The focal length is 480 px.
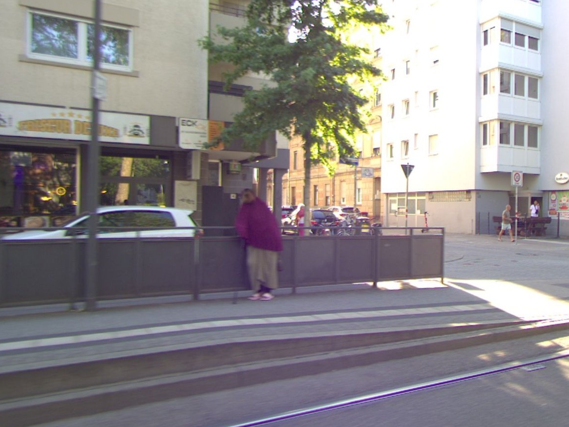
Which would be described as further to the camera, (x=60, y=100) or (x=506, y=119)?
(x=506, y=119)

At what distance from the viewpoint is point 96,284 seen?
20.7ft

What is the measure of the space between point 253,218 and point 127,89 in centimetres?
966

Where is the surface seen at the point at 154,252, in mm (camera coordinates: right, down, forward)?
(-1637, 479, 6579)

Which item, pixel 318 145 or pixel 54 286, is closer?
pixel 54 286

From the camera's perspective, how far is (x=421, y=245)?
8181mm

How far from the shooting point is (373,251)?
7.80m

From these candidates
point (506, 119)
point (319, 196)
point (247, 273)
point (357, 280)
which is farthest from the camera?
point (319, 196)

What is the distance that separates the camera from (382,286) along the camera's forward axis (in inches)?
296

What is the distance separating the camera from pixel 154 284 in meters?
6.54

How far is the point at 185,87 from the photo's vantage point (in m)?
15.4

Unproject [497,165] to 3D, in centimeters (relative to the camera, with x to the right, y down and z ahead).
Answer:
(1149, -249, 2475)

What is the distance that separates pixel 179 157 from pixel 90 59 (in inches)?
366

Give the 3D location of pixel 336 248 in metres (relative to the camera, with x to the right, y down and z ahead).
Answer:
(0.82, 0.53, 7.53)

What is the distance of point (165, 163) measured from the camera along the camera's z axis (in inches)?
605

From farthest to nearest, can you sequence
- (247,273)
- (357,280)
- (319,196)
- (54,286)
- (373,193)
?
(319,196), (373,193), (357,280), (247,273), (54,286)

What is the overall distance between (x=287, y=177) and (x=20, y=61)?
37.9 meters

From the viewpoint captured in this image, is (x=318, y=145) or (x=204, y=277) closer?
(x=204, y=277)

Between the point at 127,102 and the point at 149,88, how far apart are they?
0.76 m

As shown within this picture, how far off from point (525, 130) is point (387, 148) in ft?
33.5

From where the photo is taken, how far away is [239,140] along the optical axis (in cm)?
1365

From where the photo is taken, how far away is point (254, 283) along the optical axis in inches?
266

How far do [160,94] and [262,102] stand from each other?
4350 mm
